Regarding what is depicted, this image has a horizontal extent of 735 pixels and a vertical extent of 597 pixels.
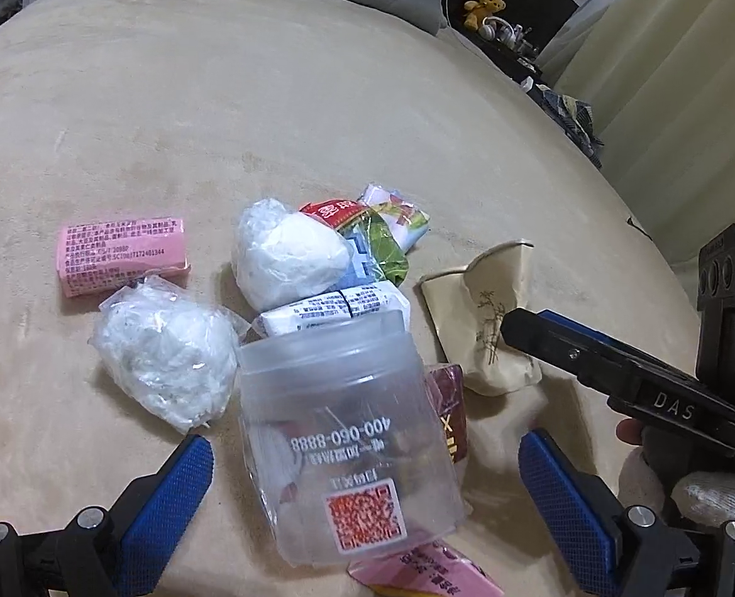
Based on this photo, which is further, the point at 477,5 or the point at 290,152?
the point at 477,5

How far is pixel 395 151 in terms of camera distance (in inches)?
13.84

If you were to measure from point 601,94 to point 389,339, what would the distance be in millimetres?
2009

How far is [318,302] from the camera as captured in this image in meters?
0.170

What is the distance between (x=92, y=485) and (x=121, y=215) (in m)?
0.137

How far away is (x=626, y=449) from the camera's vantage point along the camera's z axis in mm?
286

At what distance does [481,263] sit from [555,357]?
80 millimetres

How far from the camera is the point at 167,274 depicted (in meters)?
0.163

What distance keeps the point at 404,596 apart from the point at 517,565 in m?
0.092

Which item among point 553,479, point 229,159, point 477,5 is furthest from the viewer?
point 477,5

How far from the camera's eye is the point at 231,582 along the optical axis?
0.114 meters

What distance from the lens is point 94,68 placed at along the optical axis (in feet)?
0.769

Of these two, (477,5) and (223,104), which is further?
(477,5)

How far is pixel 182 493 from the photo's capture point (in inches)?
3.37

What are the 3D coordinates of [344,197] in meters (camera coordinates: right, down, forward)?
(-0.016, -0.072, 0.270)

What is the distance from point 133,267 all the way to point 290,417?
4.03 inches

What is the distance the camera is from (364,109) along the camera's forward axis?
38.6 cm

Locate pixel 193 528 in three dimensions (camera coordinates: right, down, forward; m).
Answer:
(-0.068, 0.088, 0.121)

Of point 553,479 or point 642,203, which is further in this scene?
point 642,203

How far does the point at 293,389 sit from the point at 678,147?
1.747 m

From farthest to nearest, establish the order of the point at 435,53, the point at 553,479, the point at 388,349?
1. the point at 435,53
2. the point at 388,349
3. the point at 553,479

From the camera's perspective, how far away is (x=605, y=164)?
1454 millimetres

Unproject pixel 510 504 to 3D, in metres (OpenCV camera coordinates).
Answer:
(0.087, 0.123, 0.200)
